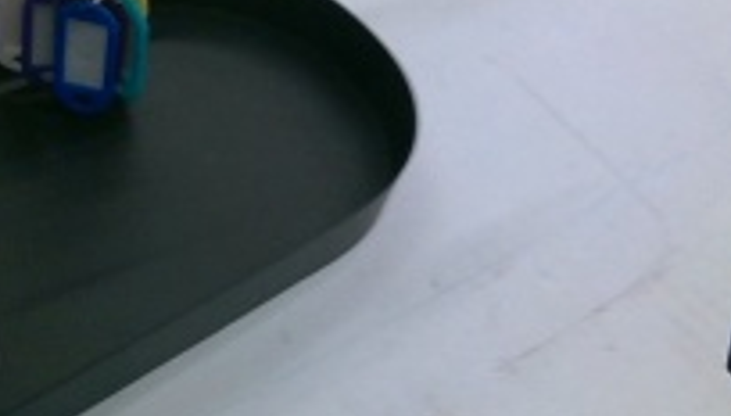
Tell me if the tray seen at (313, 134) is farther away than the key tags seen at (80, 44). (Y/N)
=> Y
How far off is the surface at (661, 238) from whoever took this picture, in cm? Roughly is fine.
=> 36 centimetres
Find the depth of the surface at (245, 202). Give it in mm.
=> 293 millimetres
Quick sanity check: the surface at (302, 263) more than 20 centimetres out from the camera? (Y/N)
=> Y
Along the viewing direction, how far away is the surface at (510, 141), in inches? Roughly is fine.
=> 14 inches
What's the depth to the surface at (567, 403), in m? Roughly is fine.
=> 0.28 metres
